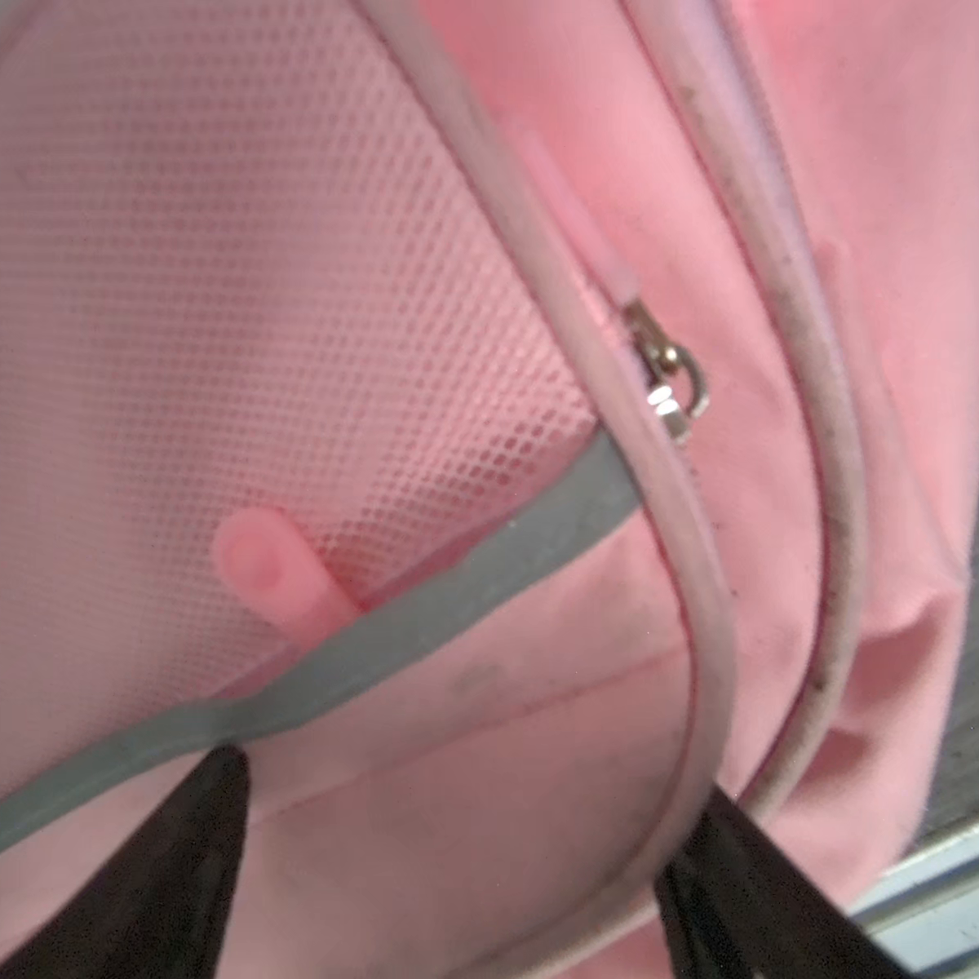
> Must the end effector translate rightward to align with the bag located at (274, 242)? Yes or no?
no
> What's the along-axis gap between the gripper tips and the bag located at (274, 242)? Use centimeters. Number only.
1.5
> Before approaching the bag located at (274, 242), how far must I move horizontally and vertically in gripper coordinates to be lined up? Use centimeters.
2.0 left, then 8.1 up
